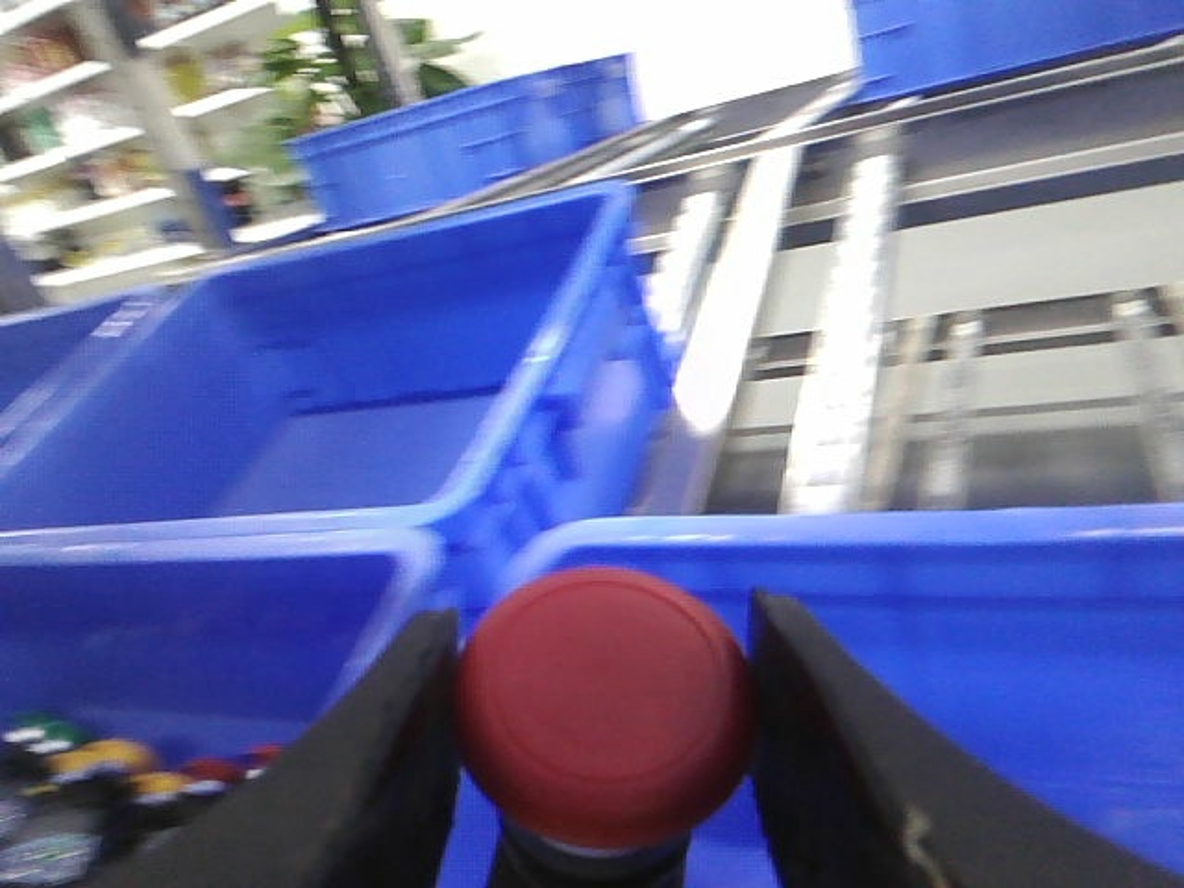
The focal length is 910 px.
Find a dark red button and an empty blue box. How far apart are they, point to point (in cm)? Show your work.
Dark red button: at (605, 694), depth ≈ 9.6 cm
Empty blue box: at (925, 533), depth ≈ 31.9 cm
Offset in the image plane ≈ 11.7 cm
Depth offset = 31.9 - 9.6 = 22.3 cm
Straight-line distance = sqrt(offset in the image plane^2 + depth offset^2) = sqrt(11.7^2 + 22.3^2) = 25.2 cm
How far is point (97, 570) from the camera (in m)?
0.511
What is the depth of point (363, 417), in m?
0.851
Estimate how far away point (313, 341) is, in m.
0.825
